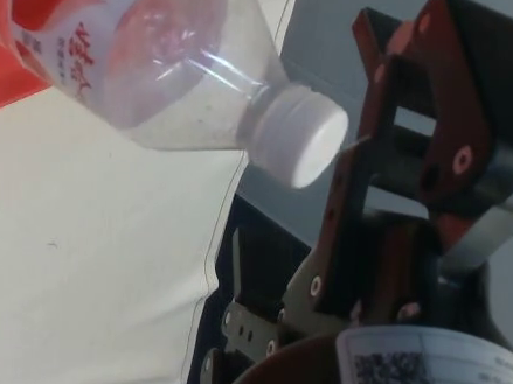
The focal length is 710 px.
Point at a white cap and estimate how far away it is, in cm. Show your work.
Pixel: (299, 135)
Opposite edges: (271, 175), (325, 96)
Size in pixels = √((325 - 271)² + (175 - 96)²) = 96 px
Real size ≈ 3.1 cm
Distance from the camera = focal length · real size / size in pixels = 710 · 3.1 / 96 = 22.9 cm
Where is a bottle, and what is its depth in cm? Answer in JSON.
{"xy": [151, 36], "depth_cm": 23.0}
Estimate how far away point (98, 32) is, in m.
0.235
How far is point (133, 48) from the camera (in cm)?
23.2
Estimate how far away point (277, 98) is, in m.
0.232
